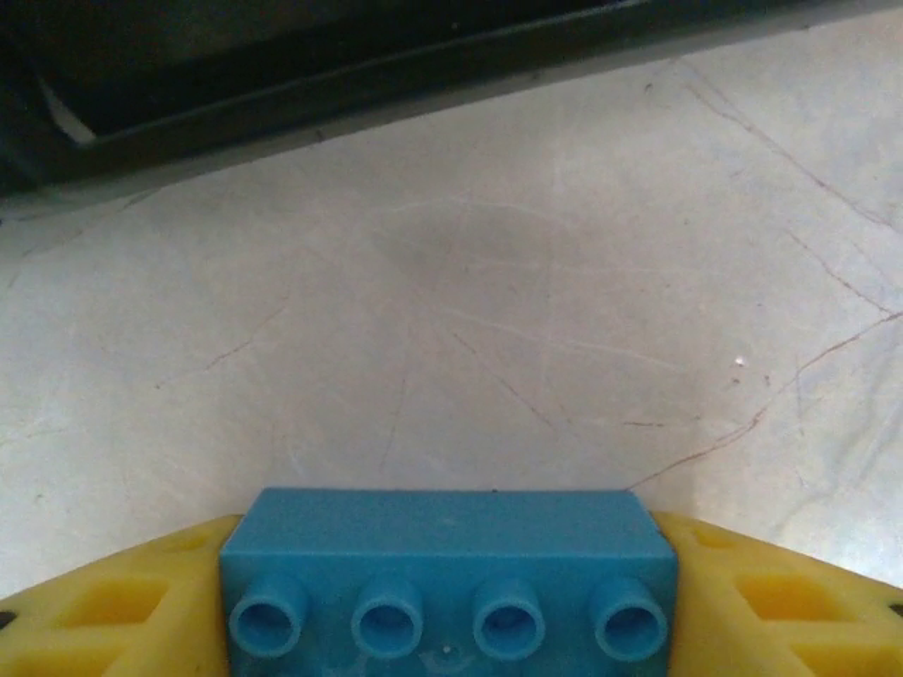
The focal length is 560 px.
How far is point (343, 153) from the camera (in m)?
0.08
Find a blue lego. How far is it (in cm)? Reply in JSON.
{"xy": [349, 584], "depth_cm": 7.5}
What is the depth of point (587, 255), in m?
0.09
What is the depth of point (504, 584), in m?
0.07
